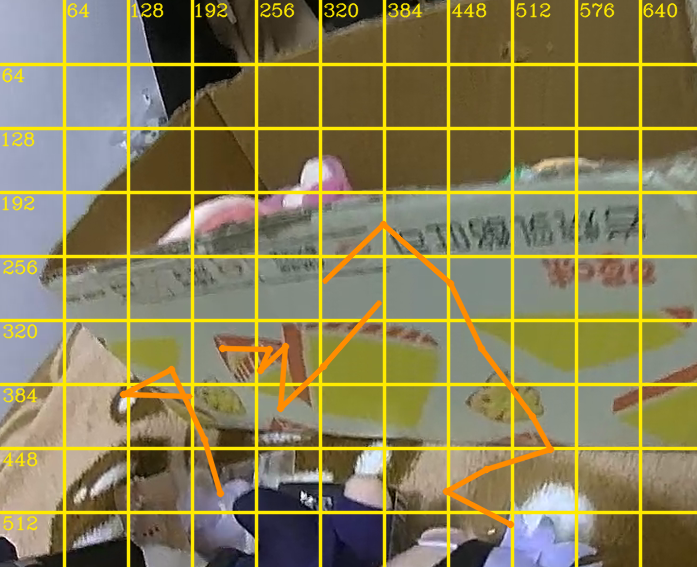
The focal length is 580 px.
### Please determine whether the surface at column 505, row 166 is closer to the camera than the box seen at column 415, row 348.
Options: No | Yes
No

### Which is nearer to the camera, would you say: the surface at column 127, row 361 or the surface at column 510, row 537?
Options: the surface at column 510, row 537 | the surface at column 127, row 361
the surface at column 510, row 537

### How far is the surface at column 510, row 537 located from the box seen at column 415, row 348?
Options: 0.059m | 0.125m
0.059m

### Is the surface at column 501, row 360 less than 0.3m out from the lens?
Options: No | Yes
Yes

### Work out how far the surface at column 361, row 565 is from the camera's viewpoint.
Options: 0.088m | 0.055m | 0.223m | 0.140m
0.140m

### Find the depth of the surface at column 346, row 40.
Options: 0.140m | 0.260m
0.260m

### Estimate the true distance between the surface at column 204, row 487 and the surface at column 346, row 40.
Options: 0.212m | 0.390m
0.212m

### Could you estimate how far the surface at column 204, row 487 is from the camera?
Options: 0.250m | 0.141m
0.250m

